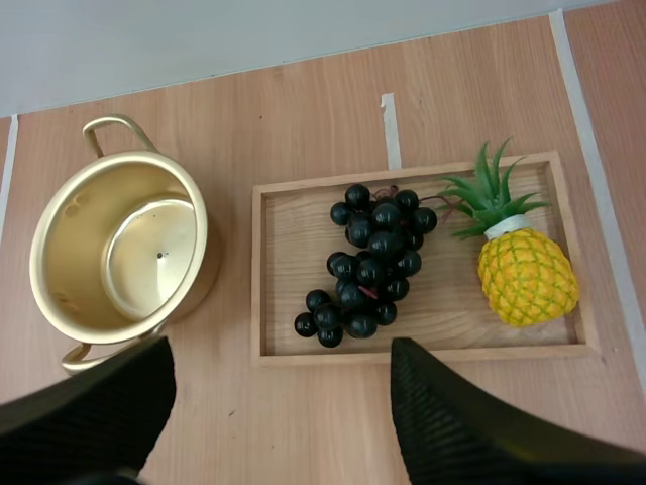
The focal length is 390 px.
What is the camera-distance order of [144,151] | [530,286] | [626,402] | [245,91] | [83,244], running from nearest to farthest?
1. [530,286]
2. [626,402]
3. [144,151]
4. [83,244]
5. [245,91]

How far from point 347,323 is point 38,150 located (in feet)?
1.413

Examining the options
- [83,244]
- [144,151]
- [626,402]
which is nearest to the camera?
[626,402]

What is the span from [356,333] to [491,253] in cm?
11.1

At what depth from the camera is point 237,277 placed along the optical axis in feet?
1.211

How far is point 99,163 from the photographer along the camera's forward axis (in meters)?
0.340

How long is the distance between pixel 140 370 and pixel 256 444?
0.269 m

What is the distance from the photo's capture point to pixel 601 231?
12.32 inches

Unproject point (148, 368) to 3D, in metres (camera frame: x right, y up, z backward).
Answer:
(-0.046, -0.032, -0.101)

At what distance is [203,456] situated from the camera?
0.335m

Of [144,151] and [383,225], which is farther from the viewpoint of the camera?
[144,151]

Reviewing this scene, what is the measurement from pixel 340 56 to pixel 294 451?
379mm

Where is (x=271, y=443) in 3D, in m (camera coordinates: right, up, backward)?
(-0.046, -0.165, -0.326)

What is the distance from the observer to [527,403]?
0.295m

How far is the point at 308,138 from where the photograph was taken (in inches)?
15.32

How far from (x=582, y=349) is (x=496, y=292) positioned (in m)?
0.076

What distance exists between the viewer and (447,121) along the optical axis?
363 mm

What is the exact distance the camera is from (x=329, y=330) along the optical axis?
0.299 meters

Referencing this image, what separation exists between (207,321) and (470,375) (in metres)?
0.234

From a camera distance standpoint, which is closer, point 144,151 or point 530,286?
point 530,286

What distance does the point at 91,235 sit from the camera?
37.4 cm

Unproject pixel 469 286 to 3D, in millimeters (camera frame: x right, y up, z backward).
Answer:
(117, -32, -317)

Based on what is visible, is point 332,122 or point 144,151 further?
point 332,122
